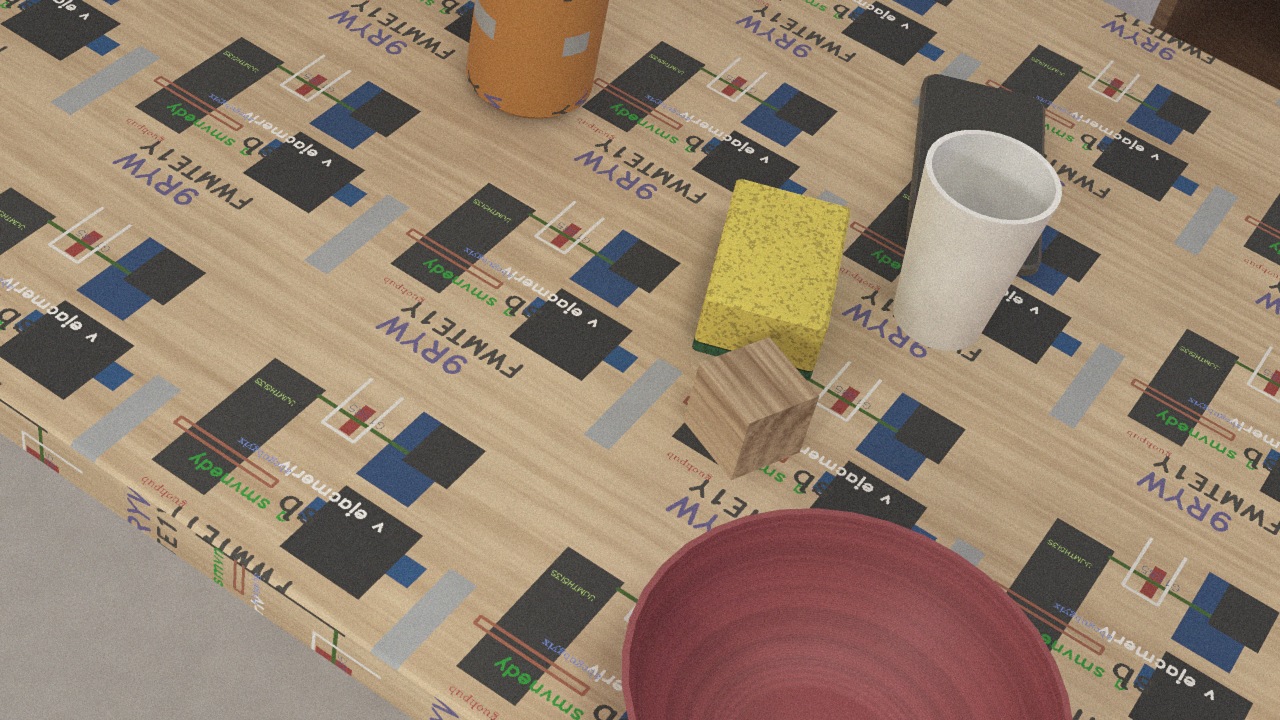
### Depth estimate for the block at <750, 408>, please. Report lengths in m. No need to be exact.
0.91

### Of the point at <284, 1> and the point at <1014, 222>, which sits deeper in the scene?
point at <284, 1>

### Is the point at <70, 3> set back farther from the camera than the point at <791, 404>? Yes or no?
Yes.

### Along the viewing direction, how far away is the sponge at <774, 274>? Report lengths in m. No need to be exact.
0.98

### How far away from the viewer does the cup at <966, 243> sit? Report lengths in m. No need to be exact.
0.96

